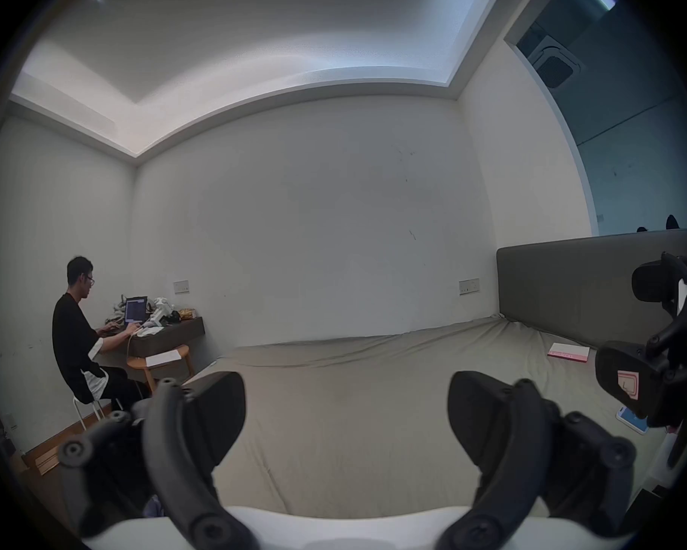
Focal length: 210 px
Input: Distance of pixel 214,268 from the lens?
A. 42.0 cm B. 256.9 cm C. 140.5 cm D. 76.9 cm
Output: C. 140.5 cm
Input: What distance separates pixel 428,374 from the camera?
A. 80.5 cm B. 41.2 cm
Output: A. 80.5 cm
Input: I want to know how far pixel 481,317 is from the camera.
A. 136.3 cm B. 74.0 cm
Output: A. 136.3 cm
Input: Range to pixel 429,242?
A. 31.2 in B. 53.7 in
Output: B. 53.7 in
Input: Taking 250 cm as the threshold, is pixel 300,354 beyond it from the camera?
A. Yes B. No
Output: B. No
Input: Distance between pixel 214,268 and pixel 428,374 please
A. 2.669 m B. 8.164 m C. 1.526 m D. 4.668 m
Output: C. 1.526 m
